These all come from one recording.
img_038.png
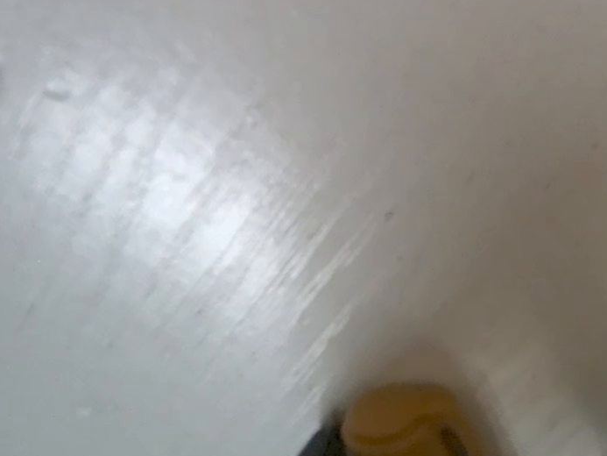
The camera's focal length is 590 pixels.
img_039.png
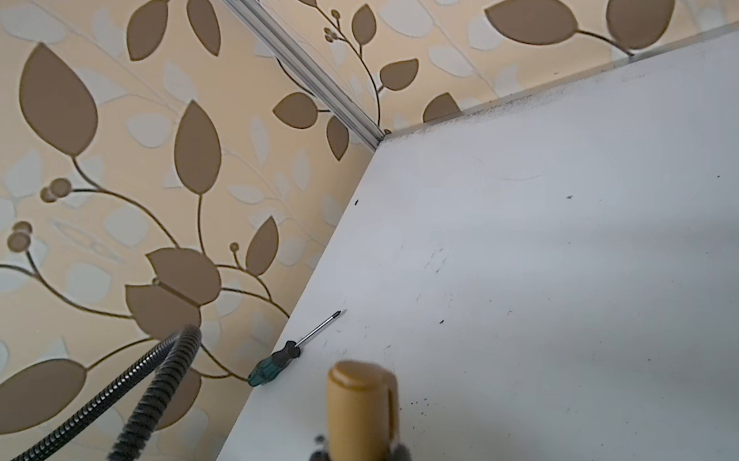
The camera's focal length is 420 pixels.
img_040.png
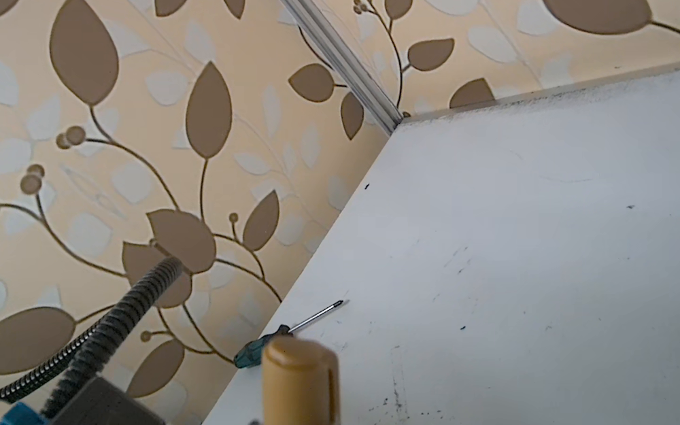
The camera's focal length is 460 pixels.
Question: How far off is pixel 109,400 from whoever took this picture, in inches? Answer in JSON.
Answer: {"answer_in": 5}

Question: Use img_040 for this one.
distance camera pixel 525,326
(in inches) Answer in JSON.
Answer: {"answer_in": 18}

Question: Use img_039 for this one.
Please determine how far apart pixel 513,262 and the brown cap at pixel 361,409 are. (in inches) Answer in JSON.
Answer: {"answer_in": 16}

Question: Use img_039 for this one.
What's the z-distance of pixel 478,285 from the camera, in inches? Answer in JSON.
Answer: {"answer_in": 19}

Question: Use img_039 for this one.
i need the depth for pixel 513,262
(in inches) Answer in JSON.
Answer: {"answer_in": 18}

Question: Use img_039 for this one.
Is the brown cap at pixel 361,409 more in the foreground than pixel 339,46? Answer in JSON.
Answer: {"answer": true}

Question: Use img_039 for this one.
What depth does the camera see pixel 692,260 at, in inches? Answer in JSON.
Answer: {"answer_in": 13}

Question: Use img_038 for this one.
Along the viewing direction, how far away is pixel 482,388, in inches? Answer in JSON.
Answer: {"answer_in": 4}

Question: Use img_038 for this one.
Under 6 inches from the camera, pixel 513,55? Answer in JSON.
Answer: {"answer": true}

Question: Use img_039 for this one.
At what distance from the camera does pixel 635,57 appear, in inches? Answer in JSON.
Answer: {"answer_in": 21}

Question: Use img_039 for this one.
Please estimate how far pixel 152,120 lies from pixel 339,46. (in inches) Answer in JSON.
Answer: {"answer_in": 14}

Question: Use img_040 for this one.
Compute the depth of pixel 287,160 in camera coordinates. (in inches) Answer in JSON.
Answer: {"answer_in": 33}

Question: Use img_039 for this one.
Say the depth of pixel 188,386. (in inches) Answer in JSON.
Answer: {"answer_in": 29}

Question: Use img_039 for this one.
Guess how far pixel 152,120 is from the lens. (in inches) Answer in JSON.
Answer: {"answer_in": 28}

